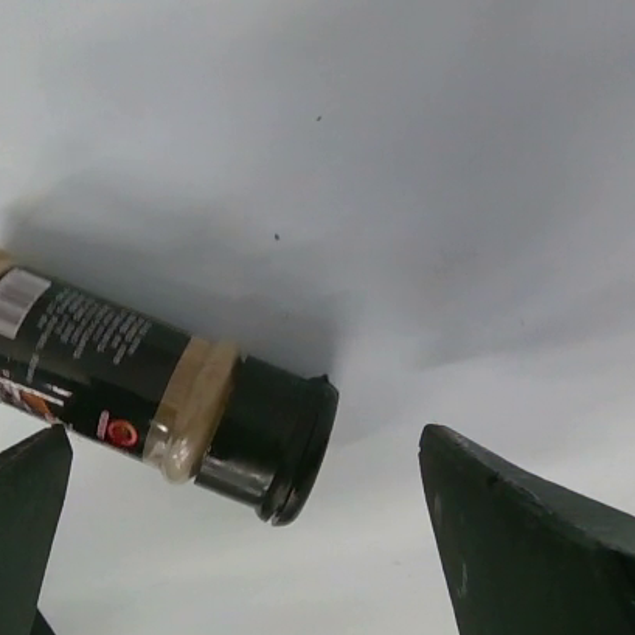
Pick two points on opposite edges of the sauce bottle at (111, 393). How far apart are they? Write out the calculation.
Actual span ≈ 3.3 cm
Endpoints: (94, 438), (142, 315)
Span in pixels = √((142 − 94)² + (438 − 315)²) = 132 px
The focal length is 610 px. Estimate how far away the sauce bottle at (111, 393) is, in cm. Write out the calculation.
Distance = focal length × actual span ÷ span in pixels = 610 × 3.3 ÷ 132 = 15.2 cm
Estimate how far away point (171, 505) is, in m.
0.21
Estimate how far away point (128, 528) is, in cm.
21.4
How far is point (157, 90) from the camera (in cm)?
15.1
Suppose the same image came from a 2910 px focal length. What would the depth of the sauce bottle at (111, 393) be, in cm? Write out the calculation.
Distance = focal length × actual span ÷ span in pixels = 2910 × 3.3 ÷ 132 = 72.8 cm
